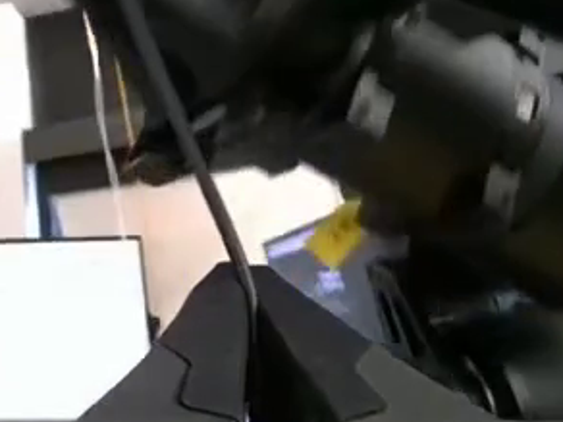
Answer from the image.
**Please tell me the depth of point (35,334) as seen from the camera. (in mm)**
2659 mm

**depth of point (558,230)
(in mm)**
189 mm

**Which one's further back, point (193,280) or point (548,199)?**
point (193,280)

**how far away is point (475,103) from the camera in this shot
(in mm)**
165 mm

**Depth estimate for point (261,401), please. (in mm)**
88 mm

